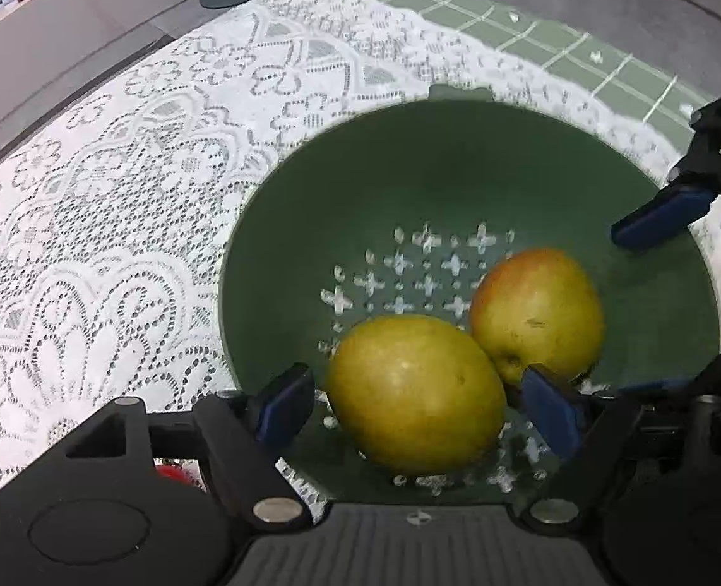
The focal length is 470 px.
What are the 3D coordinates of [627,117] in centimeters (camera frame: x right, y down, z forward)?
(21.6, -14.3, 32.0)

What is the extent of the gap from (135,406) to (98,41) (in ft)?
5.440

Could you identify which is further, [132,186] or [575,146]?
[132,186]

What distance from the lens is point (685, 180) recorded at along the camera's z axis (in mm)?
148

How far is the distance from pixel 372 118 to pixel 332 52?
0.707 feet

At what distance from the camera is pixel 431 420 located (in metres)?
0.156

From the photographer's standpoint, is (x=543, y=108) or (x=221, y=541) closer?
(x=221, y=541)

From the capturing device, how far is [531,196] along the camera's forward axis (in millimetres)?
237

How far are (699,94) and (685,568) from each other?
45.9 cm

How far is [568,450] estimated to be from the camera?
0.334 ft

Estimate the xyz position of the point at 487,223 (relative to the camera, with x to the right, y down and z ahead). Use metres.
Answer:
(0.072, -0.039, 0.262)

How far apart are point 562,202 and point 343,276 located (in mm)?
124

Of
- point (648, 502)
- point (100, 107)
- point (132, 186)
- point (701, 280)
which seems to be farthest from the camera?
point (100, 107)

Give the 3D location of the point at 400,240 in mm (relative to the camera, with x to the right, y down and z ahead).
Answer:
(23, -30, 266)

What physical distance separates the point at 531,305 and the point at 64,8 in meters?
1.619

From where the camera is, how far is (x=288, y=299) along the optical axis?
0.711 ft

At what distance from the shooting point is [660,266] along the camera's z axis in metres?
0.182

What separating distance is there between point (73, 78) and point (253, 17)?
1180 millimetres

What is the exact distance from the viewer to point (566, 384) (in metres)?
0.119

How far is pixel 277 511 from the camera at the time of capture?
65mm

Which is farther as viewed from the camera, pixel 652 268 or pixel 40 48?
pixel 40 48

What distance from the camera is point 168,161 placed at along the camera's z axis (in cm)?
32.7

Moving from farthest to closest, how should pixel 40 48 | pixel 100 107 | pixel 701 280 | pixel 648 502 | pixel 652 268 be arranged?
pixel 40 48 → pixel 100 107 → pixel 652 268 → pixel 701 280 → pixel 648 502
